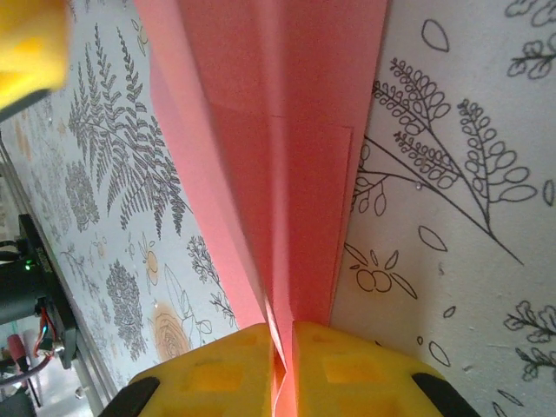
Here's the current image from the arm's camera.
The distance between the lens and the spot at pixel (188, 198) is 13.0 centimeters.
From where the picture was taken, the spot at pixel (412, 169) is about 6.6 centimeters away.
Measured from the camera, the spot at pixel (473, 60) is 5.6 centimeters away.
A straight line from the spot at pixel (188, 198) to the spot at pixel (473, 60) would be 10.2 centimeters long.
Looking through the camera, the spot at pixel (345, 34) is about 7.0 centimeters away.
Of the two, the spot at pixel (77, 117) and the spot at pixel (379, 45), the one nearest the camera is the spot at pixel (379, 45).
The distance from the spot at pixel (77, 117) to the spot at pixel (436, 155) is 22.6 centimeters.
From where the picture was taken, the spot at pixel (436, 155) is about 6.3 centimeters away.
